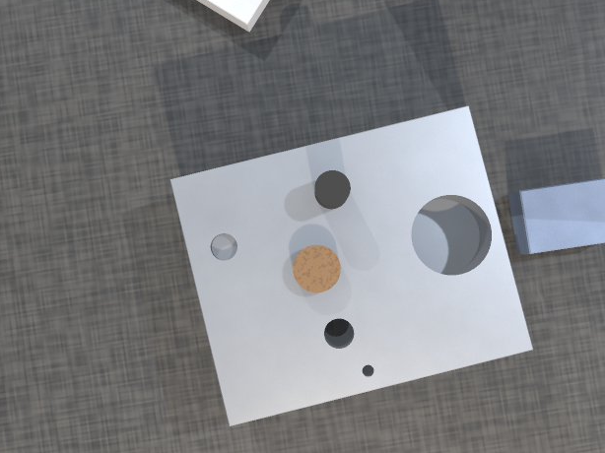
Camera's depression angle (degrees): 87
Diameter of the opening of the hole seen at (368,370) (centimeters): 0.7
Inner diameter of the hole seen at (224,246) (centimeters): 1.6
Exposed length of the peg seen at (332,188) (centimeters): 2.3
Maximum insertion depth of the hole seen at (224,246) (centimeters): 0.4
